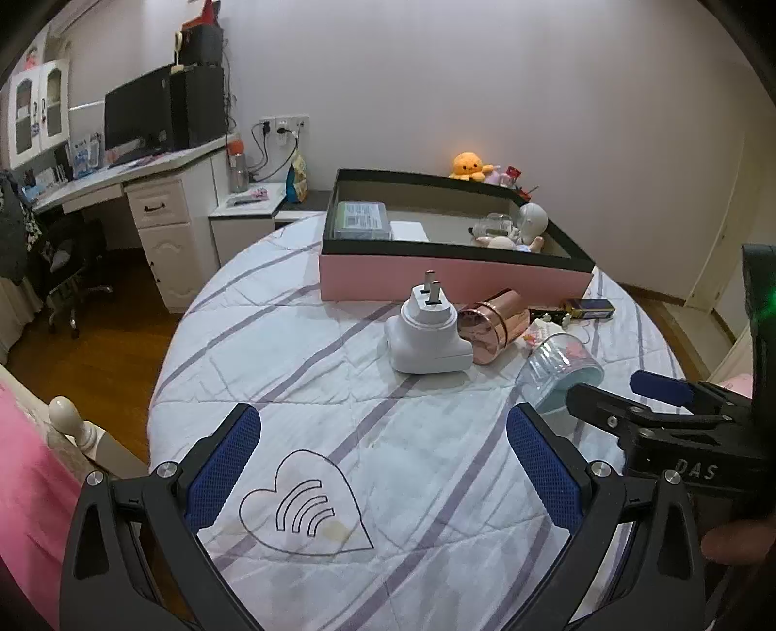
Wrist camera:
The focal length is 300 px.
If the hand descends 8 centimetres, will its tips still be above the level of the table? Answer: no
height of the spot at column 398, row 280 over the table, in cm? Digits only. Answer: 2.0
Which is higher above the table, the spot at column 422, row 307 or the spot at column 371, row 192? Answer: spot at column 422, row 307
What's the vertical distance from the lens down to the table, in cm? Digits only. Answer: 16.3
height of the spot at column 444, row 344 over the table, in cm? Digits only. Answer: 2.9
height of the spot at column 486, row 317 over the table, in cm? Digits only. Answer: 3.6
